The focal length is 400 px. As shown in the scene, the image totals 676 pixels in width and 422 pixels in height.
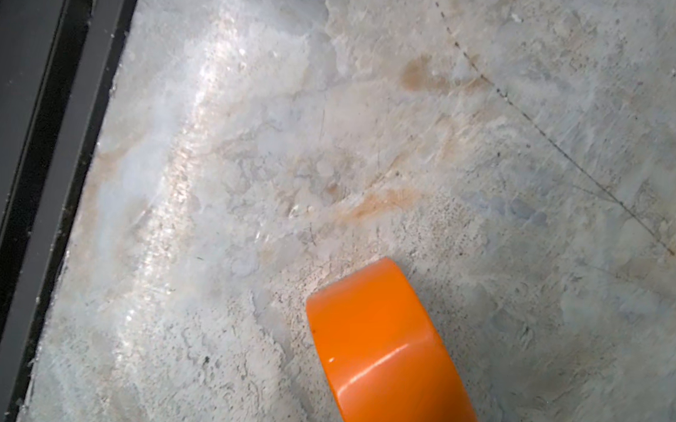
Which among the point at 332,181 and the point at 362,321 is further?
the point at 332,181

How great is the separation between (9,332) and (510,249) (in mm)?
174

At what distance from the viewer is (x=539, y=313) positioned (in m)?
0.14

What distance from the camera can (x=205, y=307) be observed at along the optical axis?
0.437ft

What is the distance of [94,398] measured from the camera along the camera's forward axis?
0.427 feet

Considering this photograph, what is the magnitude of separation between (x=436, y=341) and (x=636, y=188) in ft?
0.31

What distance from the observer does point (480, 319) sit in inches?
5.49

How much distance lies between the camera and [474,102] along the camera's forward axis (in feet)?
0.46

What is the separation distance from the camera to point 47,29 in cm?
12.9

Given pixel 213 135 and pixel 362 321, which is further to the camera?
pixel 213 135

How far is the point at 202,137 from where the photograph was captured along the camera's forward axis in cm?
13.4

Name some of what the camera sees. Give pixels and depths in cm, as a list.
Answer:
- orange round-topped lego brick (389, 376): 10.5 cm

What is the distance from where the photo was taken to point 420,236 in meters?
0.14

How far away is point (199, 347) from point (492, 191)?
0.11m

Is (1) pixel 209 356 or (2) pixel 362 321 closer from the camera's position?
(2) pixel 362 321

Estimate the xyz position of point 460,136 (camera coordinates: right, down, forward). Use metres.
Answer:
(0.042, -0.023, 0.140)

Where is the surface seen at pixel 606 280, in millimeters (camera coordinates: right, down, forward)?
(94, 23, 143)

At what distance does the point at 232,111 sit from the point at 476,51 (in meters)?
0.09
